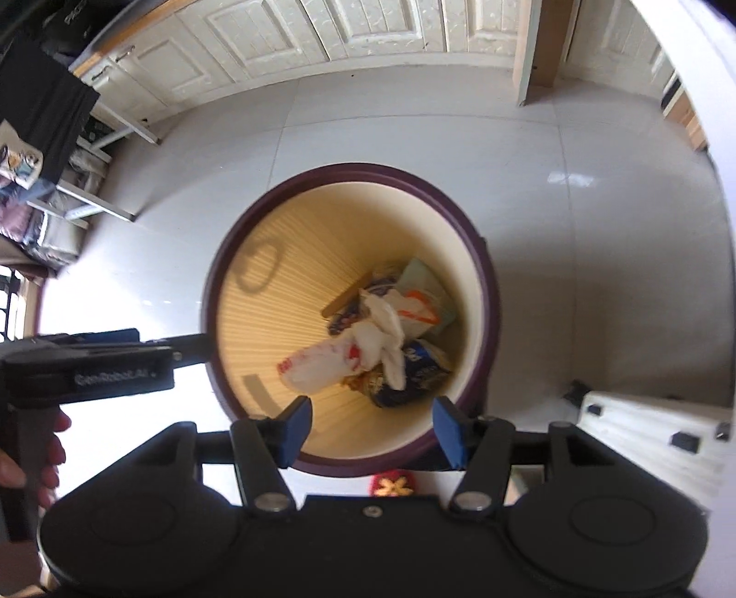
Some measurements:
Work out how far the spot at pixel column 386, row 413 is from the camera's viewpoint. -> Roughly 15.7 in.
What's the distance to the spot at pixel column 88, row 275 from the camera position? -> The camera is 41.0 in from the spot at pixel column 88, row 275.
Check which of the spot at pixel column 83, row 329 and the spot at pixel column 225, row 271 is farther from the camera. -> I think the spot at pixel column 83, row 329.
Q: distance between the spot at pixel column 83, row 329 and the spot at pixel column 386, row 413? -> Around 53.9 in.
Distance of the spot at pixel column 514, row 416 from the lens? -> Somewhere near 26.1 in.
